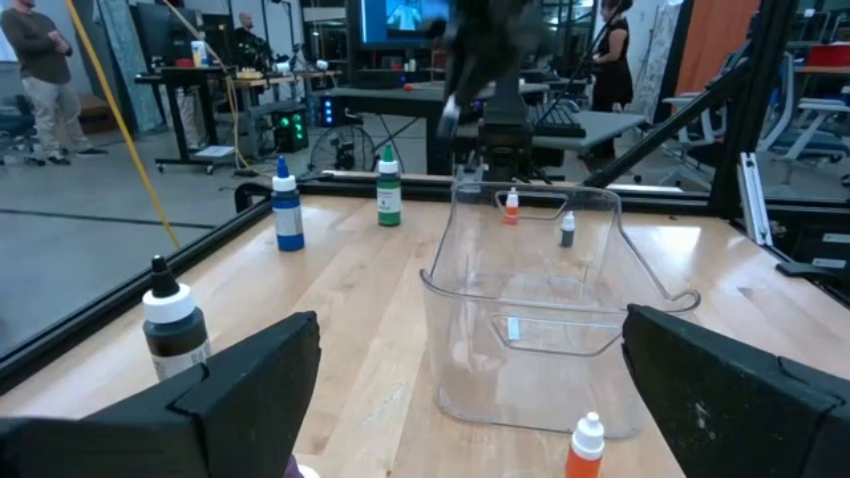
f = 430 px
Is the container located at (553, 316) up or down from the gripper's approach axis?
Down.
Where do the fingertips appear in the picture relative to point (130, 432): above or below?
Above.
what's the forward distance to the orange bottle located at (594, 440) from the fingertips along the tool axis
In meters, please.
0.087 meters.
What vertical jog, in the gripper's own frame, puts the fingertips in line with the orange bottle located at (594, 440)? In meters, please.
Down: 0.126 meters.
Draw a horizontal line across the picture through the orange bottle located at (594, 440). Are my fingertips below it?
No.
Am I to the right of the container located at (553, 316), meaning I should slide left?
No.
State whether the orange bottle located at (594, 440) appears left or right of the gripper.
Right.
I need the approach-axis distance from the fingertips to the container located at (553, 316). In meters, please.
0.126 meters.
